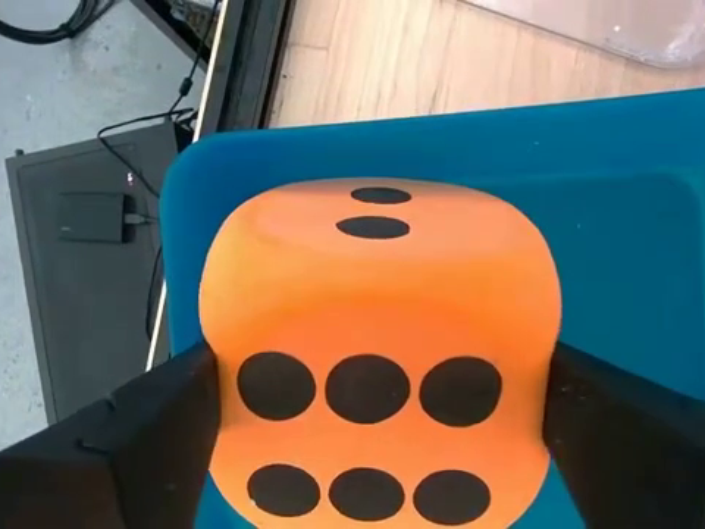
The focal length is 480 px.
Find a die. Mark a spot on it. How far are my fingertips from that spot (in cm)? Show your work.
Where the fingertips would meet: at (375, 352), depth ≈ 11.0 cm
Die: at (381, 303), depth ≈ 8.5 cm
Forward = object depth − fingertip depth = 8.5 − 11.0 = -2.5 cm
Right of the fingertips ≈ -0.1 cm
Down from the fingertips ≈ -1.3 cm
Total distance = √(forward² + right² + down²) = √((-2.5)² + (-0.1)² + (-1.3)²) = 2.8 cm
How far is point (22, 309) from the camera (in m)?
1.158
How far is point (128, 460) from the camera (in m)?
0.063
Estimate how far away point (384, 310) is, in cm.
8.5
